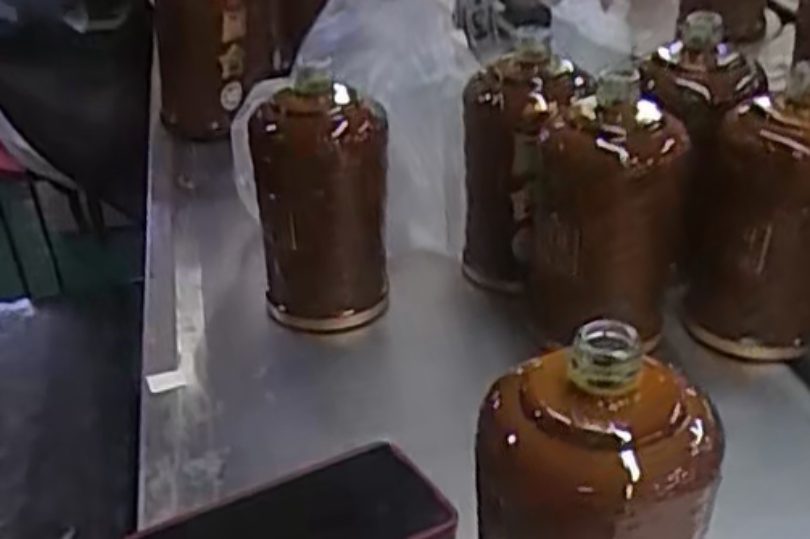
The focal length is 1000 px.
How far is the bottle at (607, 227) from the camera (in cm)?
65.3
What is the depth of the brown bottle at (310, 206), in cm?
70.3
